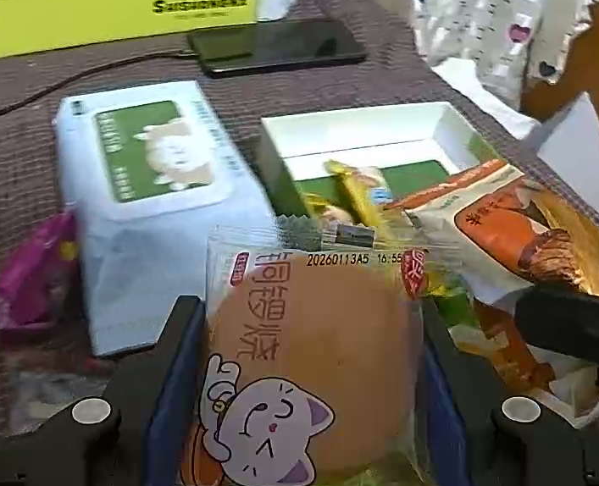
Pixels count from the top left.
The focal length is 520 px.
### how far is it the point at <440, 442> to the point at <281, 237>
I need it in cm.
~6 cm

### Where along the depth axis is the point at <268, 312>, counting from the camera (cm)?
~11 cm

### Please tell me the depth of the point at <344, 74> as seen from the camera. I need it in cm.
~45 cm

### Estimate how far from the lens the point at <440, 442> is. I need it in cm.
~9 cm

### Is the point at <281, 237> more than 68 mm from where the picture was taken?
yes

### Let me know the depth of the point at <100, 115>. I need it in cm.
~26 cm

